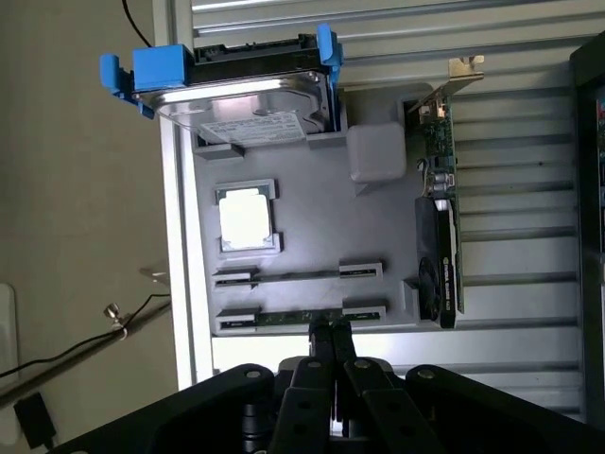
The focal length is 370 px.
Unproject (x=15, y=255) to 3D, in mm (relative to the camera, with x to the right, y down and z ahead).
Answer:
(-1028, 88, 1321)

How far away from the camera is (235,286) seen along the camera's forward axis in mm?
313

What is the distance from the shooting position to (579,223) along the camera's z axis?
29.9cm

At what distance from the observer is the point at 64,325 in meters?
1.30

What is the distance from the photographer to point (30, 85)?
51.03 inches

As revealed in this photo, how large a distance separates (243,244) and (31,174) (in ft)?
4.44

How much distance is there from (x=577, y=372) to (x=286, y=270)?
0.27m

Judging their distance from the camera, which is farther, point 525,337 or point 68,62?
point 68,62

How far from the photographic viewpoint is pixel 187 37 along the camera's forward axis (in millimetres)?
341

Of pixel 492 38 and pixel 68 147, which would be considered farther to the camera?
pixel 68 147

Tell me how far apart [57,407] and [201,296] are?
1.36 m

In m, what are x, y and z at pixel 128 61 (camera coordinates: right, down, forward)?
(-0.589, -0.577, 1.249)

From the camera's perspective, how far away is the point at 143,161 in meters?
1.25

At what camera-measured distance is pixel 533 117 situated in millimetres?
313

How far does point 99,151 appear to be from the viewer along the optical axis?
1269 millimetres

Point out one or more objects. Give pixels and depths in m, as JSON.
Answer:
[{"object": "hard drive", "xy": [250, 105], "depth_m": 0.205}, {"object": "grey tray", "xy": [378, 218], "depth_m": 0.320}, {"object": "ram", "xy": [285, 319], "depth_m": 0.319}, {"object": "processor", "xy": [247, 218], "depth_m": 0.319}, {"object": "graphics card", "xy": [437, 246], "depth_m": 0.249}]

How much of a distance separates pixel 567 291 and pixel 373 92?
239 mm
